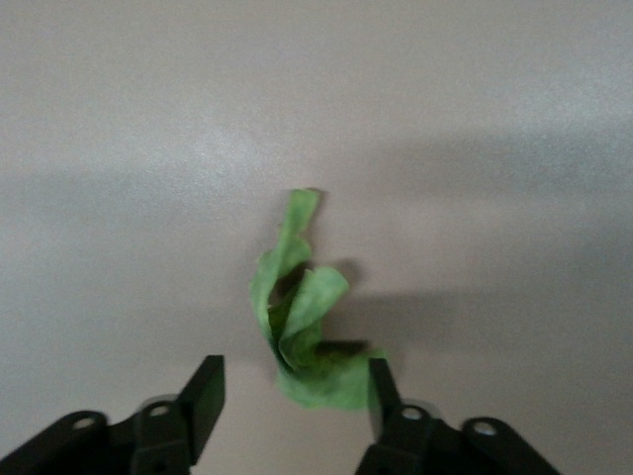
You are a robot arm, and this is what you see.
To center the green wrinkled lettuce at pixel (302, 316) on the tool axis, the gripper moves 1mm to the right and 22mm up.
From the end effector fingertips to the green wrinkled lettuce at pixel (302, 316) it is 39mm.
